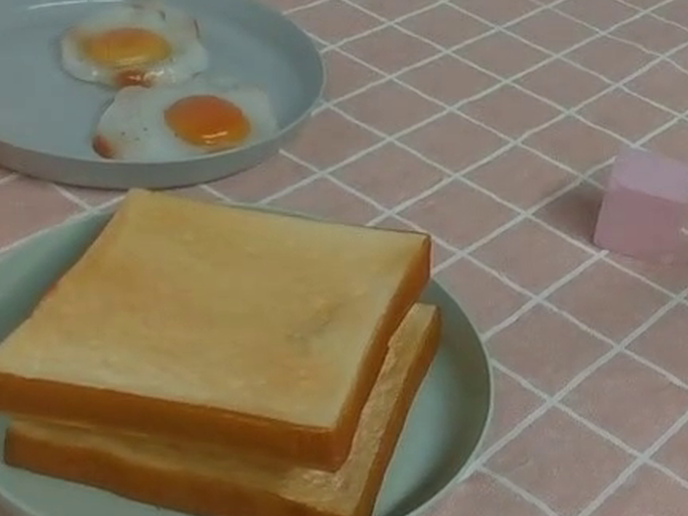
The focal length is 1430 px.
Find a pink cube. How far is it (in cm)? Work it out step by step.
Pixel: (650, 183)
Opposite edges: (633, 256), (658, 154)
Span in the image = √((658 − 633)² + (256 − 154)²) = 105 px
True span ≈ 4.9 cm
Depth = focal length × true span / span in the image = 1430 × 4.9 / 105 = 66.7 cm
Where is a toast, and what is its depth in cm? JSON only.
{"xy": [204, 338], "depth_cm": 49.4}
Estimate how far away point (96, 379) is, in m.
0.463
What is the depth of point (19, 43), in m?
0.706
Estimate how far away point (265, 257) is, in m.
0.529
